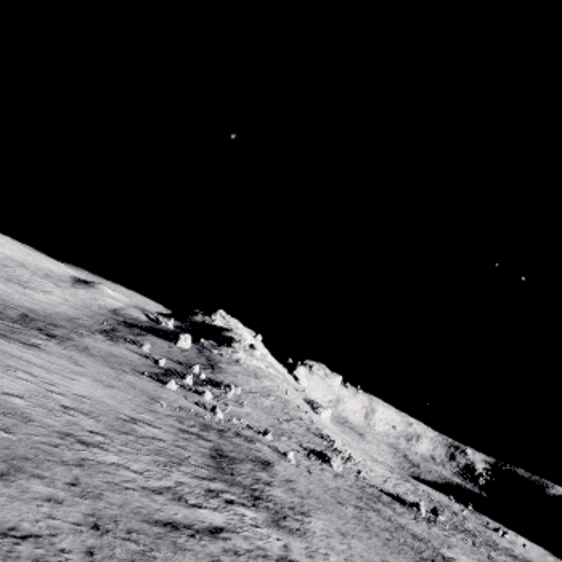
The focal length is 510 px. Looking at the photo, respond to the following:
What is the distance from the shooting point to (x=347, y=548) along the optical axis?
21.4 meters

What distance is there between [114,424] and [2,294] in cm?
5686

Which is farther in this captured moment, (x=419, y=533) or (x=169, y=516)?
(x=419, y=533)

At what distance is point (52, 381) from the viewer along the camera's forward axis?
25011 millimetres

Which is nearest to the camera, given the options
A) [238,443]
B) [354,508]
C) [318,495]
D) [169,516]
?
[169,516]

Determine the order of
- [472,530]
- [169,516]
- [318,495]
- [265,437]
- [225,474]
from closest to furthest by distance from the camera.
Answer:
1. [169,516]
2. [225,474]
3. [318,495]
4. [265,437]
5. [472,530]

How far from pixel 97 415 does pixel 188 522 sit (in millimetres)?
9975

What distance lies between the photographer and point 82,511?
1074 centimetres

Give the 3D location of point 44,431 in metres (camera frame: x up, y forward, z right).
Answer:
(-4.63, 15.31, -7.11)

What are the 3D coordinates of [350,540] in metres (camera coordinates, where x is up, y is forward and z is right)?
(-12.57, 23.47, 3.37)

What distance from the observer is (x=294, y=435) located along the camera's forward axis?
65.4 meters

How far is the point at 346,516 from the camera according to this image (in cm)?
2993

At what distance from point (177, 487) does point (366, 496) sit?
114 feet

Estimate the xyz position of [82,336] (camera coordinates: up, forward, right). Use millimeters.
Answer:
(-7770, 67673, -25867)

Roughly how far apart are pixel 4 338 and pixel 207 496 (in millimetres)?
22198

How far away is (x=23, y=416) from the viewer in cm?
1558

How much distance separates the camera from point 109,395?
101ft

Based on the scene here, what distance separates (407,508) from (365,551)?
115ft

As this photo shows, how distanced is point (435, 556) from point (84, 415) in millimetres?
24843

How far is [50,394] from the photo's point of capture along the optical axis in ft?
70.3

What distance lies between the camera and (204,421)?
4208 cm

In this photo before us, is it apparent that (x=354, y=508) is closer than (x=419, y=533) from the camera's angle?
Yes

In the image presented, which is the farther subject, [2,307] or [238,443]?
[2,307]
